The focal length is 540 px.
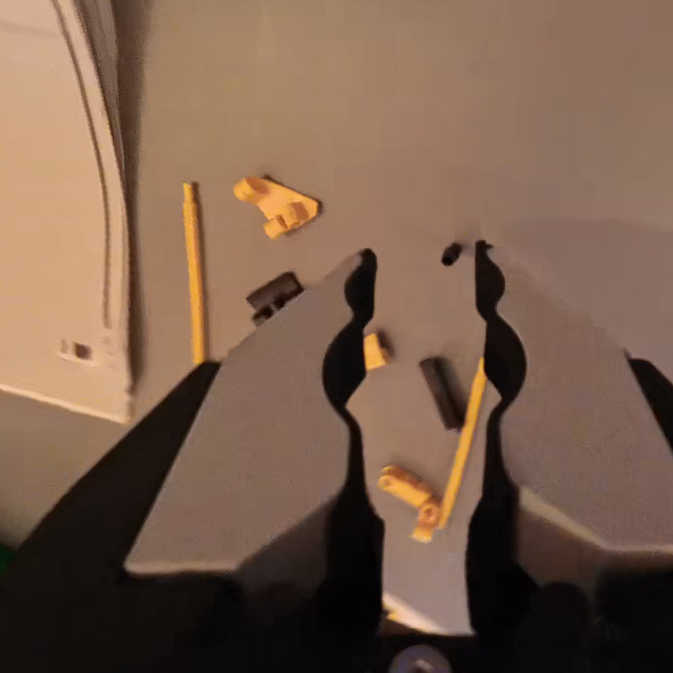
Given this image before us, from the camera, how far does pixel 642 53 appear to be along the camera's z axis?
0.502 feet

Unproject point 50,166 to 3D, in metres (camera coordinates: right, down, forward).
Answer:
(-0.113, -0.072, 0.245)

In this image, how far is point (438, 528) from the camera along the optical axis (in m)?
0.25

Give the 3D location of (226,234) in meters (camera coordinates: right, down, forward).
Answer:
(-0.041, -0.044, 0.234)

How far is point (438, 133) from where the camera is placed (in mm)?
186

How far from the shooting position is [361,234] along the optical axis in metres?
0.21

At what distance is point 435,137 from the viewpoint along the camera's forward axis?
0.19m

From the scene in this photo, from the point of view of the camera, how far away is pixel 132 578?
0.07 metres

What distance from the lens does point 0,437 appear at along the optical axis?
1.076 ft

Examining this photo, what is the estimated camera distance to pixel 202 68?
0.21m

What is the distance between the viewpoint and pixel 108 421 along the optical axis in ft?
0.98
